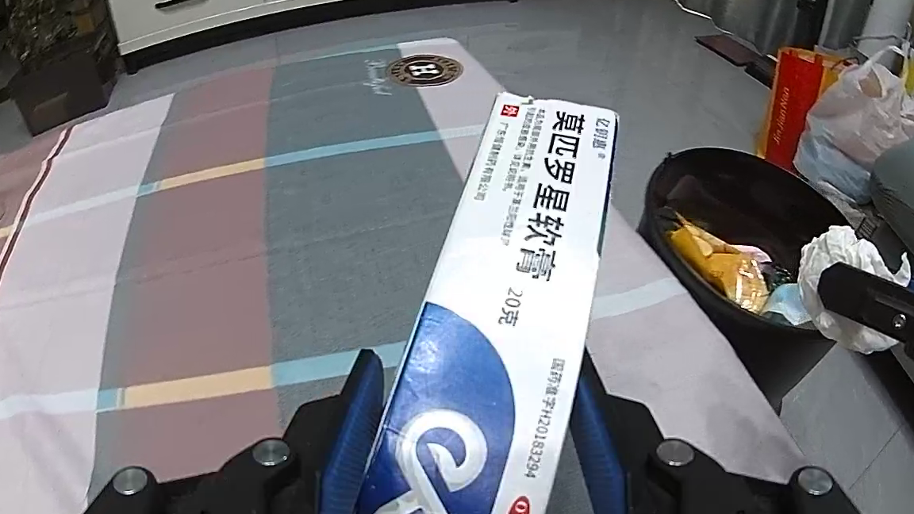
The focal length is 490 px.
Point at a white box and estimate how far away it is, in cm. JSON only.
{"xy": [466, 454], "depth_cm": 9.7}
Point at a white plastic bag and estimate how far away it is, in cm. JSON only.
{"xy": [836, 247], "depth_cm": 14.8}
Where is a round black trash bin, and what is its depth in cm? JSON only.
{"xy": [739, 197], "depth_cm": 44.2}
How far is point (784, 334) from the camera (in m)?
0.266
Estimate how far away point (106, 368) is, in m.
0.238
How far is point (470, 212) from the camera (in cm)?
13.0
